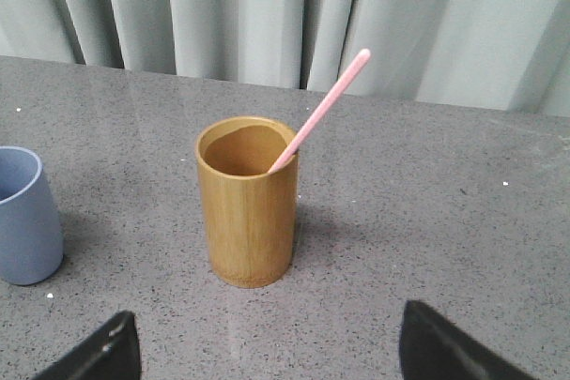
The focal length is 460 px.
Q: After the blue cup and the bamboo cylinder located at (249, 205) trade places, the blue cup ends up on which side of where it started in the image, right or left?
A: Right
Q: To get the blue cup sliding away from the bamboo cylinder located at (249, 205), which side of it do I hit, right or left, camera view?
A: Right
